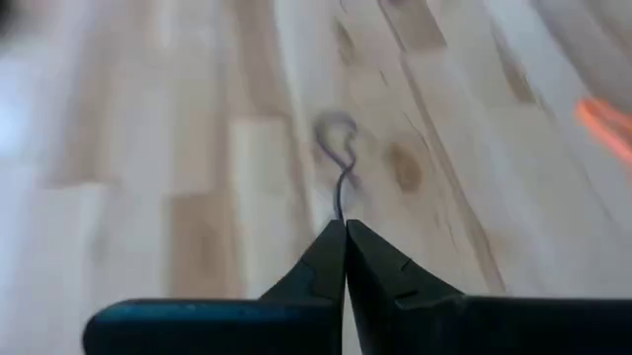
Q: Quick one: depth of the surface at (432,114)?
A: Maybe 22.5 cm.
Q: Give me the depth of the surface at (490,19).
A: About 26.6 cm from the camera.
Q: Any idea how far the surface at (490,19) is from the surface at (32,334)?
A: Best guess: 37.9 cm.
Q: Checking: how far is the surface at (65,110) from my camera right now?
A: The depth is 22.8 cm.
